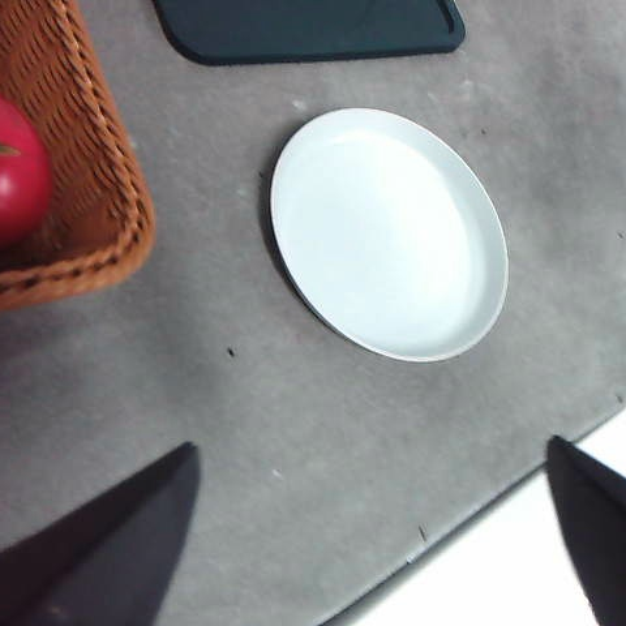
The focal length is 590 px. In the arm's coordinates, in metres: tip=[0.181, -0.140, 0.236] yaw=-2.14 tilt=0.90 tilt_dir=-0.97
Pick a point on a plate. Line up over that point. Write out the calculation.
Plate: at (389, 235)
Going straight down, the gripper lands at: (188, 543)
Offset right in the picture ≈ 0.110 m
Offset up in the picture ≈ 0.207 m
Picture right, in the arm's axes = (cos(yaw), sin(yaw)) = (cos(-2.14), sin(-2.14)) = (-0.539, -0.842)
Picture up, in the arm's axes = (-sin(yaw), cos(yaw)) = (0.842, -0.539)
Move = offset right · picture right + offset up · picture up = 0.110 · (-0.539, -0.842) + 0.207 · (0.842, -0.539) = (0.115, -0.204) m
Goal = tip + move = (0.181, -0.140) + (0.115, -0.204) = (0.296, -0.344) m
Distance to move = √(0.115² + (-0.204)²) = 0.234 m
Lined up already (within 0.02 m)? 0.234 ≥ 0.02, so no
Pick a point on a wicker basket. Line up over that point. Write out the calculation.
Wicker basket: at (28, 48)
Going straight down, the gripper lands at: (188, 543)
Offset right in the picture ≈ -0.121 m
Offset up in the picture ≈ 0.229 m
Picture right, in the arm's axes = (cos(yaw), sin(yaw)) = (cos(-2.14), sin(-2.14)) = (-0.539, -0.842)
Picture up, in the arm's axes = (-sin(yaw), cos(yaw)) = (0.842, -0.539)
Move = offset right · picture right + offset up · picture up = -0.121 · (-0.539, -0.842) + 0.229 · (0.842, -0.539) = (0.258, -0.022) m
Goal = tip + move = (0.181, -0.140) + (0.258, -0.022) = (0.439, -0.162) m
Distance to move = √(0.258² + (-0.022)²) = 0.259 m
Lined up already (within 0.02 m)? 0.259 ≥ 0.02, so no
